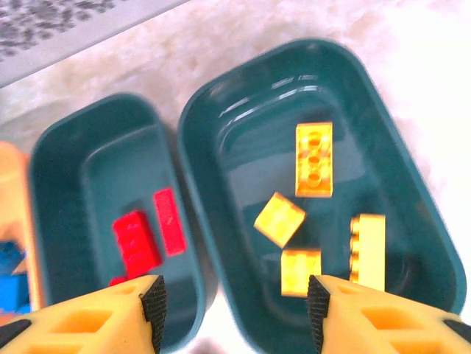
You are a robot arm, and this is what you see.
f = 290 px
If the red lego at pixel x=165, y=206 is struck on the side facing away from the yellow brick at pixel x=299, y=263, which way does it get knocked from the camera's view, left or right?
right
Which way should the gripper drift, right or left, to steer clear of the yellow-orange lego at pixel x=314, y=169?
left
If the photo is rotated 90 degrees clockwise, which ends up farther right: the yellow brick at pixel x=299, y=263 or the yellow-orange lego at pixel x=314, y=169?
the yellow-orange lego
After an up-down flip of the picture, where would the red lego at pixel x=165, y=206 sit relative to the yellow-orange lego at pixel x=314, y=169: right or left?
left
